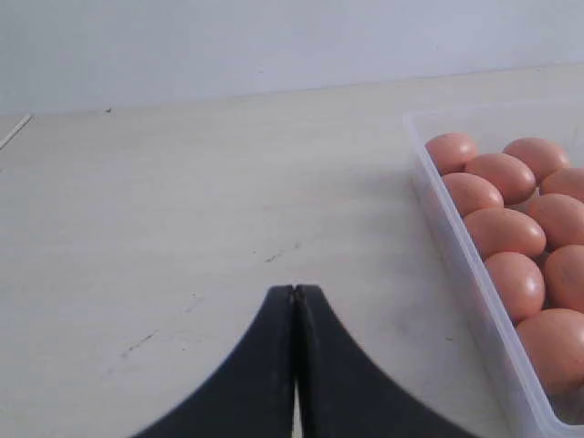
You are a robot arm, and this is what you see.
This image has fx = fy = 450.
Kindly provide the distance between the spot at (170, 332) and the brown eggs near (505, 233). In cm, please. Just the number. 21.7
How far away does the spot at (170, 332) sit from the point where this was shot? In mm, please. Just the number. 280
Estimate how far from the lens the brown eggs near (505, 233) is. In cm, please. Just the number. 28.2
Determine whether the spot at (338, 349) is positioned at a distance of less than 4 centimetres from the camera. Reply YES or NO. NO.
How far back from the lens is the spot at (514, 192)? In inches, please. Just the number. 13.0
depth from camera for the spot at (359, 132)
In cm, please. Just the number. 46.5
